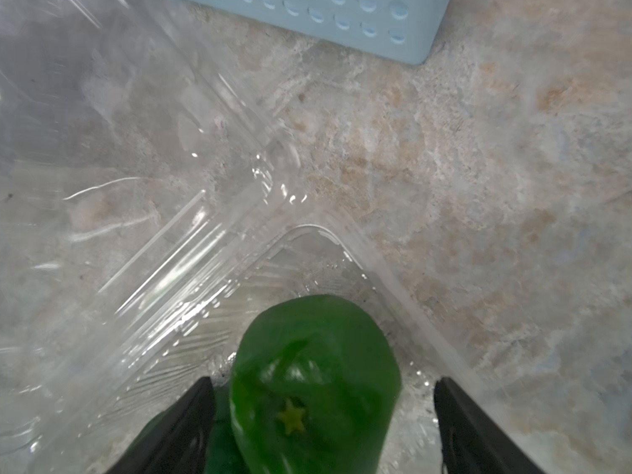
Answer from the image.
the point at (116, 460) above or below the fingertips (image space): below
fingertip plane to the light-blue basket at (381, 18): 10 cm
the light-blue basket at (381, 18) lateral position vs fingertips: 2 cm to the right
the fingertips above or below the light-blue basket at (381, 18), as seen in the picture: below
